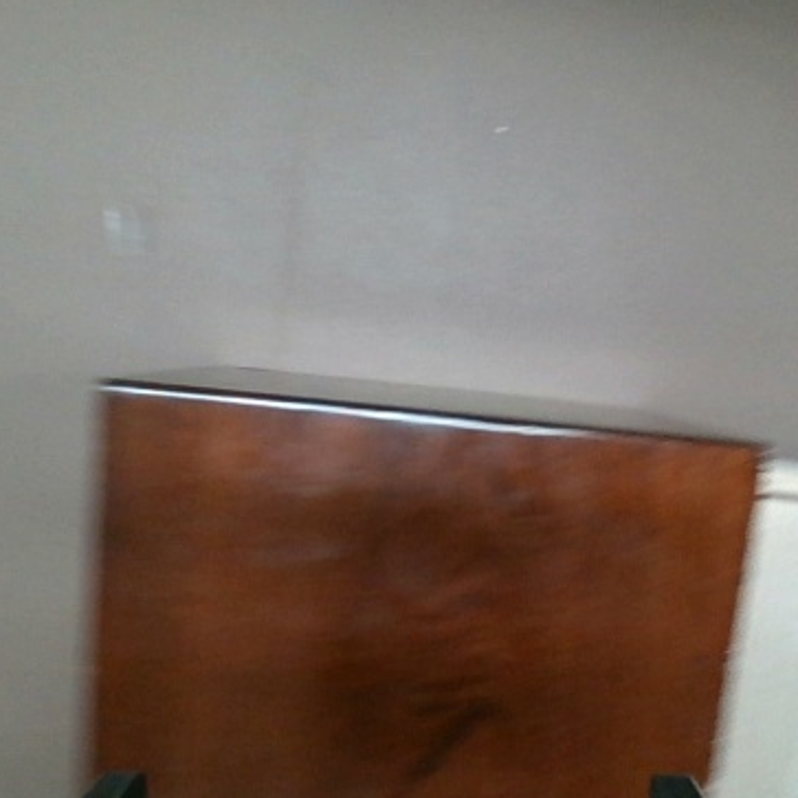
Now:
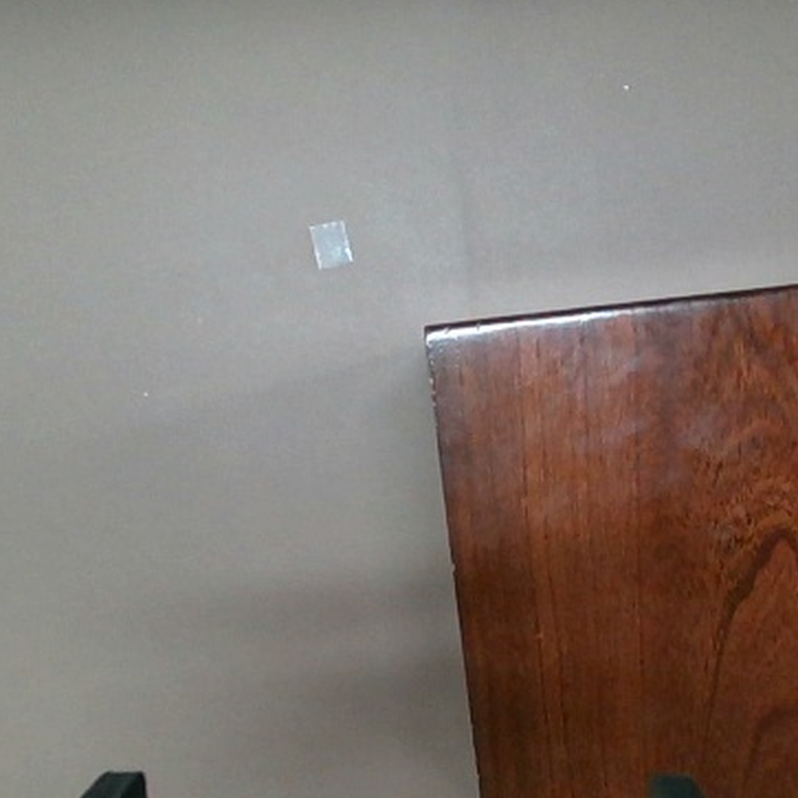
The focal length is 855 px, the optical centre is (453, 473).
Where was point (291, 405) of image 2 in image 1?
[49, 402]
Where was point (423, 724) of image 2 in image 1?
hidden
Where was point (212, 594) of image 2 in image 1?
out of view
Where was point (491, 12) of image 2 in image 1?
[366, 8]
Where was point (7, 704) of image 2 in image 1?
out of view
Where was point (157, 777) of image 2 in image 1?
out of view
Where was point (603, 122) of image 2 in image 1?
[467, 163]
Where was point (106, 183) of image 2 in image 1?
out of view
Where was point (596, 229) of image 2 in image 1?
[436, 281]
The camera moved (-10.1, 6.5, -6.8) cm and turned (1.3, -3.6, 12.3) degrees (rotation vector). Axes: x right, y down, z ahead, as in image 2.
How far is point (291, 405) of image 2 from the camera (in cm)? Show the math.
Match in image 1: (49, 402)
Lens distortion: small
Without the rotation = (49, 402) rotated by (-1.3, 3.6, -12.3) degrees = (109, 503)
Disparity in x = 109 - 291 = -182 px
Pixels from centre = 109 - 453 = -344 px
Depth = (focal length * move right - pixels from centre * move ahead) / disparity = (855 * (-10.1) - (-344) * (-6.8)) / (-182) = (-8635.5 - 2339.2) / (-182) = -10974.7 / (-182) = 60.3 cm
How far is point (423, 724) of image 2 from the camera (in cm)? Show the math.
Match in image 1: hidden, so can't triangulate
Estimated depth: about 62.5 cm
